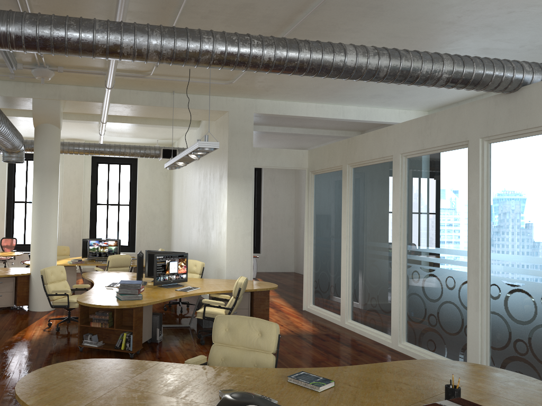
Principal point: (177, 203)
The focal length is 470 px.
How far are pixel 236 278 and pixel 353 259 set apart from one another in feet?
7.87

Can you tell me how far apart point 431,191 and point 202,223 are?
5950 millimetres

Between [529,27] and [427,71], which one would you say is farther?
[529,27]

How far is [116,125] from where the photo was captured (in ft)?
40.3

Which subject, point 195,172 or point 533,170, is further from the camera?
point 195,172

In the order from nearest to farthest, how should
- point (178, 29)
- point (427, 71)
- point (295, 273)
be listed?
point (178, 29) < point (427, 71) < point (295, 273)

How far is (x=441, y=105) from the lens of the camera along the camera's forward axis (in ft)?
32.9

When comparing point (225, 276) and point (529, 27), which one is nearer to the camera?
point (529, 27)

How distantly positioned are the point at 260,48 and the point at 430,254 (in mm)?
4016

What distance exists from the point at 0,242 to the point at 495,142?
13.2 meters

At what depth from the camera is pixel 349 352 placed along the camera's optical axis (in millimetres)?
6816

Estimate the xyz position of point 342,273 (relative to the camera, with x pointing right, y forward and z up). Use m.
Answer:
(3.01, 8.57, -1.28)

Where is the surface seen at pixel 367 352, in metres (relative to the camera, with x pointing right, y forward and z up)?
(2.79, 6.87, -2.19)

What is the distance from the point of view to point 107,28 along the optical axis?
4.21 meters

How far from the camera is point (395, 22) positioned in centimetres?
593

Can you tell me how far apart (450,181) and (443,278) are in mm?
1285

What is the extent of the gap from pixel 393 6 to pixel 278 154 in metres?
4.63

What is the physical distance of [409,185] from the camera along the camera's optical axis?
6.95 m

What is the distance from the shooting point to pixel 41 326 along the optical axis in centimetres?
795

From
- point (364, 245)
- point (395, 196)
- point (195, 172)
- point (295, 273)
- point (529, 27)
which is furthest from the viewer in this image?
point (295, 273)

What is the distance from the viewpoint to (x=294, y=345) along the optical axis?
7.15 m

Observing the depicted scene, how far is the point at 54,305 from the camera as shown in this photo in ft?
25.4

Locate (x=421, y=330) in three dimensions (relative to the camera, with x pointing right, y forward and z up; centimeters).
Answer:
(344, 662, -180)
